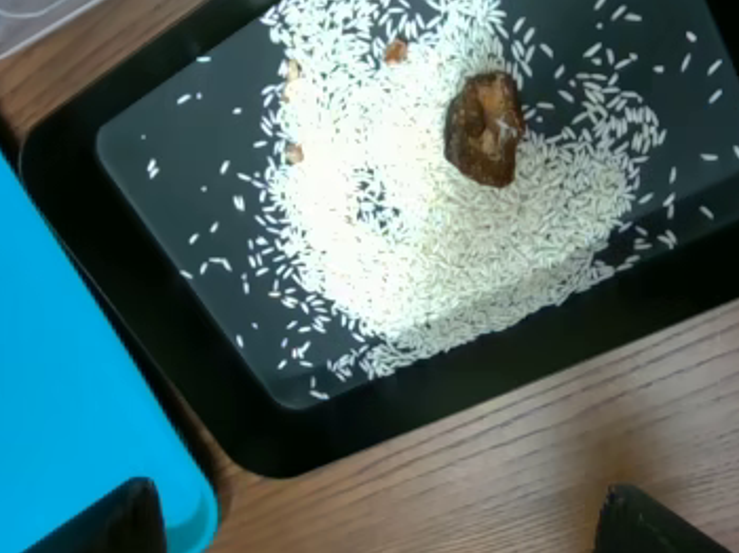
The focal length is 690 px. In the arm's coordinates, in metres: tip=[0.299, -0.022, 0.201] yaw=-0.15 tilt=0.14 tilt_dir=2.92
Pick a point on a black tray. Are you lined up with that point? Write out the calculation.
Black tray: pixel (281, 431)
Where the gripper would land: (445, 159)
Error right in the picture ≈ -0.075 m
Error up in the picture ≈ -0.142 m
Picture right, in the arm's axes = (cos(yaw), sin(yaw)) = (cos(-0.15), sin(-0.15)) = (0.989, -0.149)
Picture up, in the arm's axes = (-sin(yaw), cos(yaw)) = (0.149, 0.989)
Move = error right × picture right + error up × picture up = -0.075 × (0.989, -0.149) + (-0.142) × (0.149, 0.989) = (-0.095, -0.129) m
Goal = tip + move = (0.299, -0.022) + (-0.095, -0.129) = (0.204, -0.151) m
Distance to move = √((-0.095)² + (-0.129)²) = 0.160 m
Lined up (within 0.02 m)? 0.160 ≥ 0.02, so no
